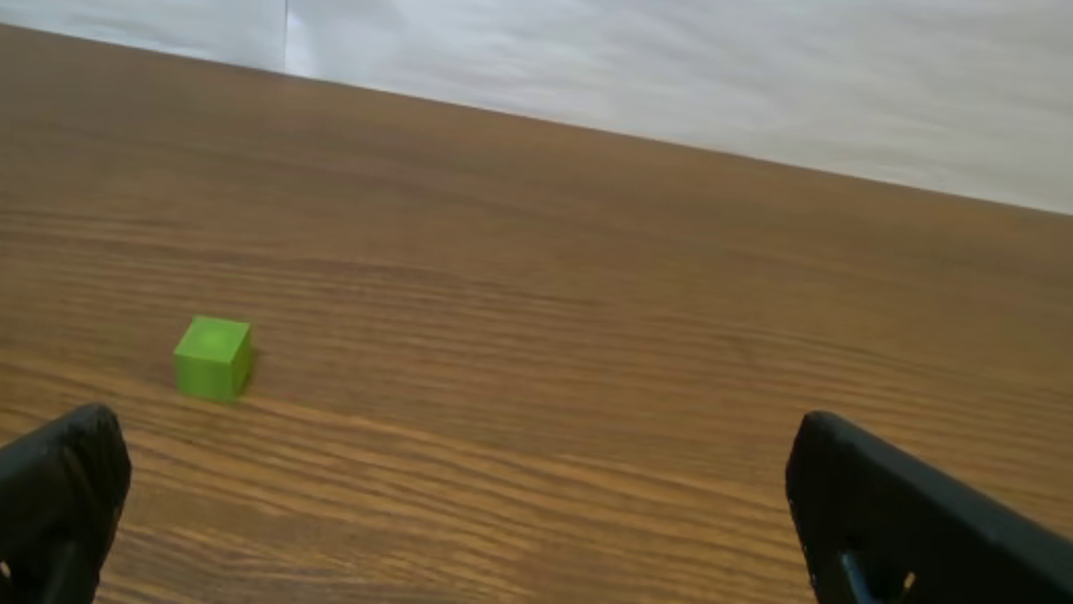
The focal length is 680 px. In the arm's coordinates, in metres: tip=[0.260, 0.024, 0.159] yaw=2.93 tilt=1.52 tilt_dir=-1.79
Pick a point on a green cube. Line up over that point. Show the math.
Green cube: pixel (211, 358)
Where the gripper would land: below the image
Gap right in the image ≈ -0.094 m
Gap up in the image ≈ 0.160 m
Image right, in the arm's axes = (cos(yaw), sin(yaw)) = (cos(2.93), sin(2.93)) = (-0.978, 0.210)
Image up, in the arm's axes = (-sin(yaw), cos(yaw)) = (-0.210, -0.978)
Move = gap right · image right + gap up · image up = -0.094 · (-0.978, 0.210) + 0.160 · (-0.210, -0.978) = (0.058, -0.176) m
Target = tip + move = (0.260, 0.024) + (0.058, -0.176) = (0.318, -0.152) m
Length of the move = √(0.058² + (-0.176)²) = 0.185 m
Lined up before the move (within 0.02 m)? 0.185 ≥ 0.02, so no
